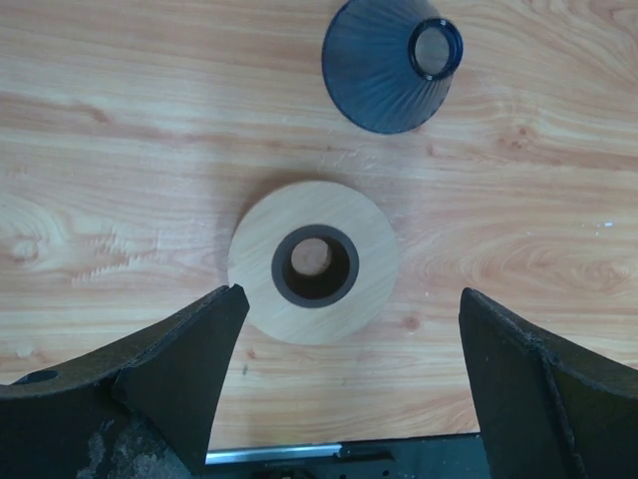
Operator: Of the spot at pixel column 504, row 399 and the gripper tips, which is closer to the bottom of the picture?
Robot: the spot at pixel column 504, row 399
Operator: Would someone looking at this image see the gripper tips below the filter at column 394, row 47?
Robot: yes
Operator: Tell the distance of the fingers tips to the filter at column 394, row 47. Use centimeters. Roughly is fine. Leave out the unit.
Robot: 16
